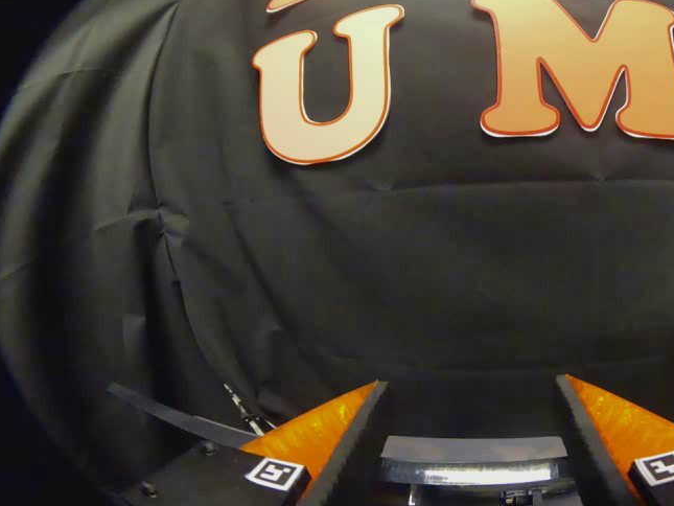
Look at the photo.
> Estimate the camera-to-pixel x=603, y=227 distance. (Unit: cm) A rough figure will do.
40 cm
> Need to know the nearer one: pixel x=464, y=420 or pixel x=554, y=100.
pixel x=554, y=100
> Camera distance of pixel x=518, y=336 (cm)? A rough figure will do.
51 cm
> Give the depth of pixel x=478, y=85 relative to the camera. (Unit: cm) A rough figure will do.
43 cm
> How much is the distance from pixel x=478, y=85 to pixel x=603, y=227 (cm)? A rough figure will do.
33 cm
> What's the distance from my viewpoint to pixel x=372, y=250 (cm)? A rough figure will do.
59 cm
